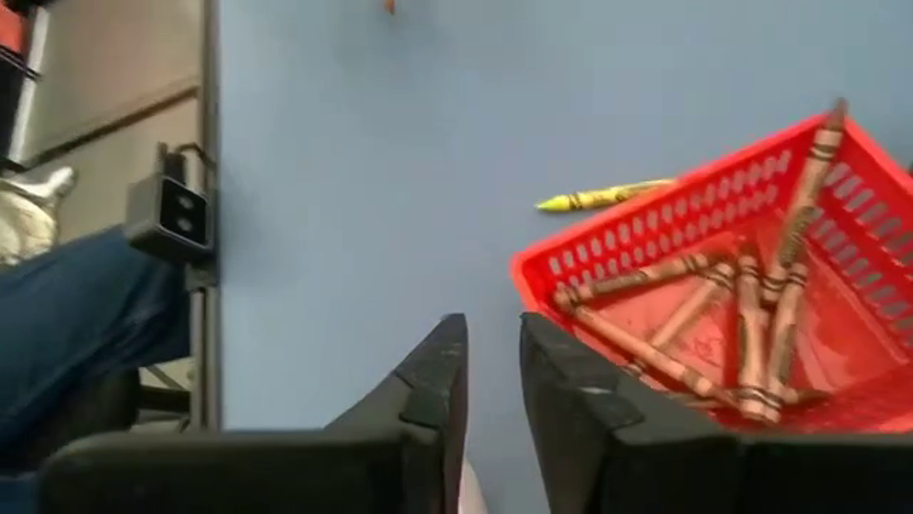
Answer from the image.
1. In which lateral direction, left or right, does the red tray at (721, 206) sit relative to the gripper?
Right.
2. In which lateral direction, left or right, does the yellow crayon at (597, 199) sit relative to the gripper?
Right.
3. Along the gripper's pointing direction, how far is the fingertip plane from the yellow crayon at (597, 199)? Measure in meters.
Around 0.16 m.
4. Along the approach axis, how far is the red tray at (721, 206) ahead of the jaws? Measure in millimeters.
Around 118 mm.
